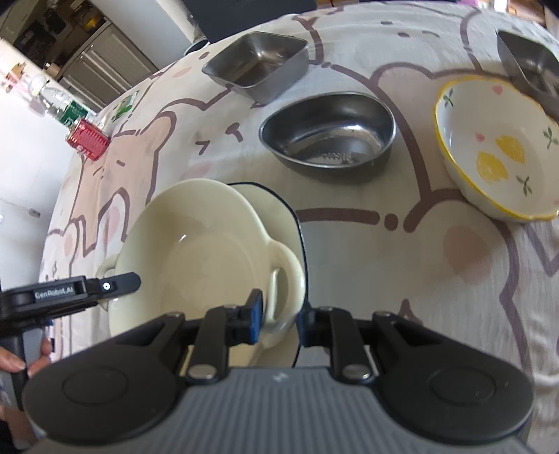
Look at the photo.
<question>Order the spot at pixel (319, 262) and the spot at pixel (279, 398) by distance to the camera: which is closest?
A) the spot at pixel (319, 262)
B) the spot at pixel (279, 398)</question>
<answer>B) the spot at pixel (279, 398)</answer>
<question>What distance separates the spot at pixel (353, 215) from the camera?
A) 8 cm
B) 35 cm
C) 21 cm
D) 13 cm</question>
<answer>C) 21 cm</answer>
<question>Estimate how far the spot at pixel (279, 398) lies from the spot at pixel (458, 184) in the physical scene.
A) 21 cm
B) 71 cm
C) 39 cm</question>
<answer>A) 21 cm</answer>
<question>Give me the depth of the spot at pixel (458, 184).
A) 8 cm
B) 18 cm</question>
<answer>B) 18 cm</answer>
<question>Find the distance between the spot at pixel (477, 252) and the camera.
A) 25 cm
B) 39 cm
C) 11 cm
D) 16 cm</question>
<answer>D) 16 cm</answer>
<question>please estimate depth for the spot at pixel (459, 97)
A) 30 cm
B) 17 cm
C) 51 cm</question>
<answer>B) 17 cm</answer>
